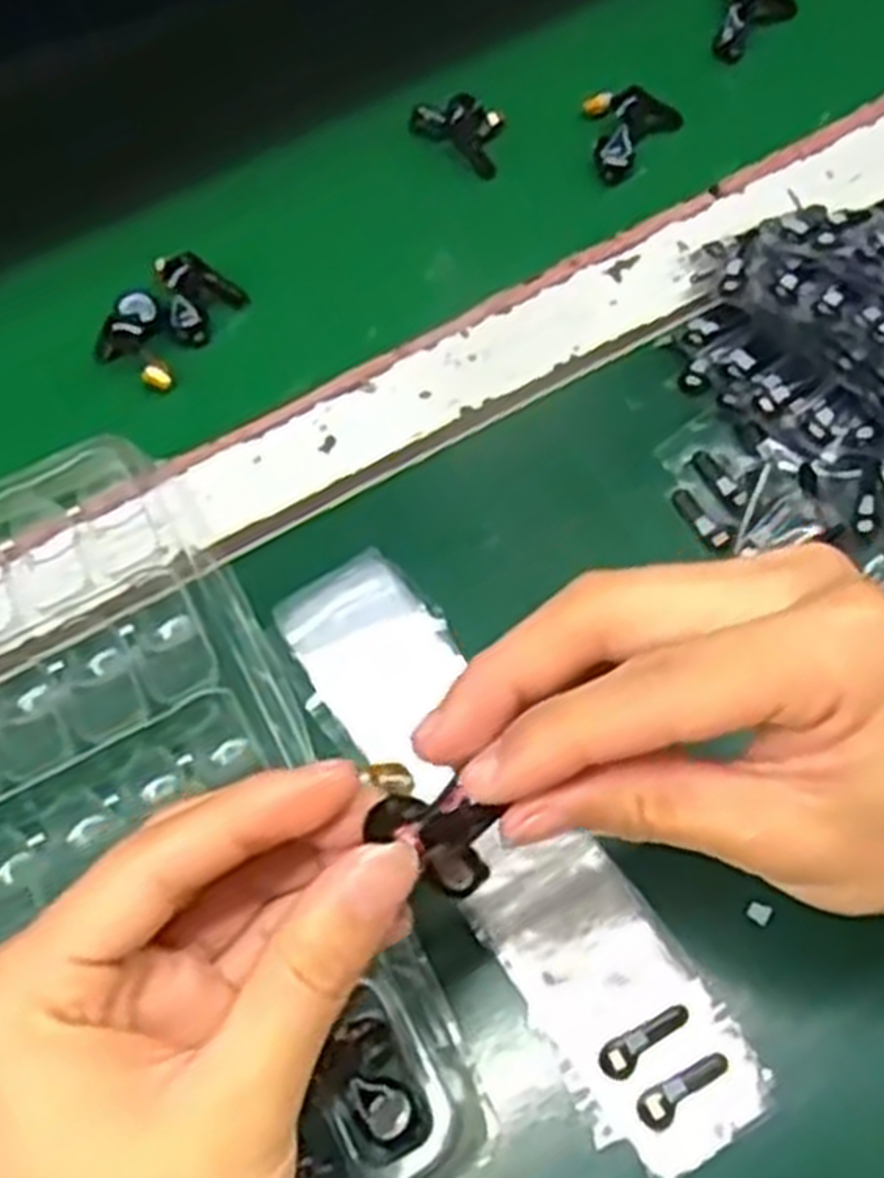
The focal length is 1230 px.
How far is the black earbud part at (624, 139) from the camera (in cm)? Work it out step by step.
Edges: (599, 179), (675, 107)
Physical span ≈ 4.0 cm
Span in pixels = √((675 − 599)² + (179 − 107)²) = 105 px
Depth = focal length × physical span / span in pixels = 1230 × 4.0 / 105 = 46.9 cm
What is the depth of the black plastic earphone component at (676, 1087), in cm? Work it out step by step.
Edges: (644, 1123), (717, 1052)
Physical span ≈ 2.7 cm
Span in pixels = √((717 − 644)² + (1123 − 1052)²) = 102 px
Depth = focal length × physical span / span in pixels = 1230 × 2.7 / 102 = 32.6 cm
